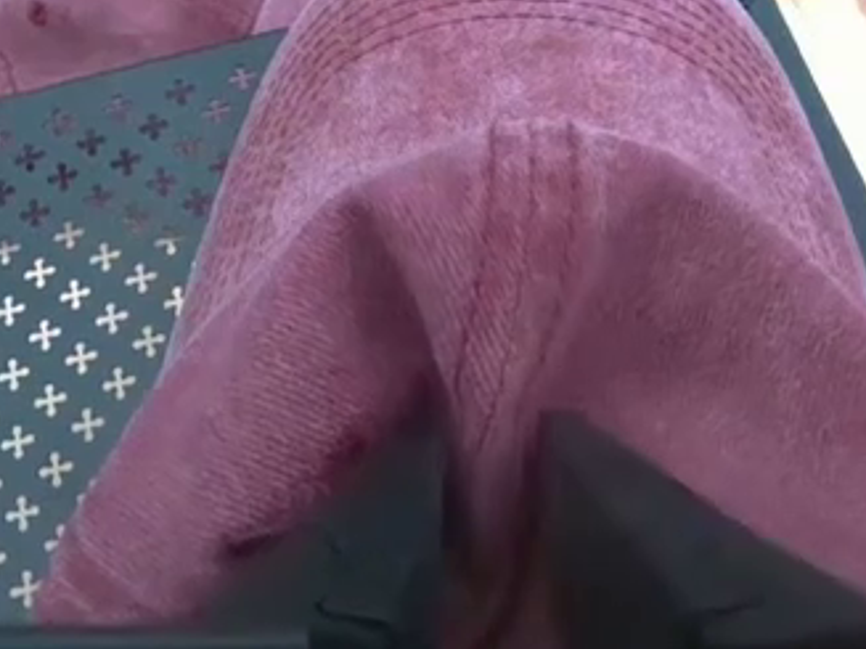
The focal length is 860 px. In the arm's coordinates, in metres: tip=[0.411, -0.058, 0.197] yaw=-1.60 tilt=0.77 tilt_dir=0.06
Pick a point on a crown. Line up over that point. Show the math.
Crown: pixel (491, 414)
Where the gripper would land: (495, 444)
Offset right in the image ≈ 0.000 m
Offset up in the image ≈ -0.001 m
Image right, in the arm's axes = (cos(yaw), sin(yaw)) = (cos(-1.60), sin(-1.60)) = (-0.029, -1.000)
Image up, in the arm's axes = (-sin(yaw), cos(yaw)) = (1.000, -0.029)
Move = offset right × image right + offset up × image up = 0.000 × (-0.029, -1.000) + (-0.001) × (1.000, -0.029) = (-0.001, 0.000) m
Target = tip + move = (0.411, -0.058) + (-0.001, 0.000) = (0.410, -0.058) m
Distance to move = √((-0.001)² + 0.000²) = 0.001 m
Lined up before moving (within 0.02 m)? 0.001 < 0.02, so yes
